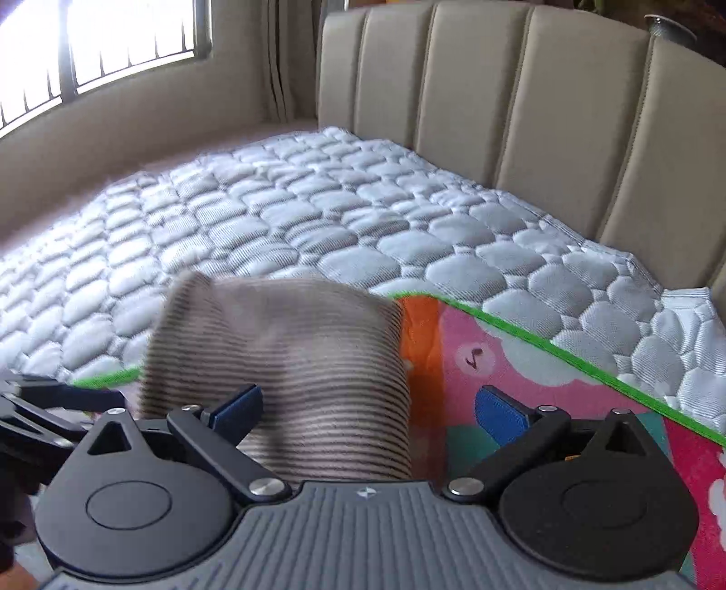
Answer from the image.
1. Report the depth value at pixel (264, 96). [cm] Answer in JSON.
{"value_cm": 128.7}
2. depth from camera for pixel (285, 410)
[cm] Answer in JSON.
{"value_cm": 14.6}
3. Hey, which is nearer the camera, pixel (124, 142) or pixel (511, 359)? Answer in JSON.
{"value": "pixel (511, 359)"}
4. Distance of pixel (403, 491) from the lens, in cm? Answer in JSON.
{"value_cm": 5.7}
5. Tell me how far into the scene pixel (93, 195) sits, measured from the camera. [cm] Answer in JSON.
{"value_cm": 83.8}
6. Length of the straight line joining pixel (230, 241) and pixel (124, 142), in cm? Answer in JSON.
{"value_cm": 123.1}
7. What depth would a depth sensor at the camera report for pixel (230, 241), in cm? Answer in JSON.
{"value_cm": 36.3}
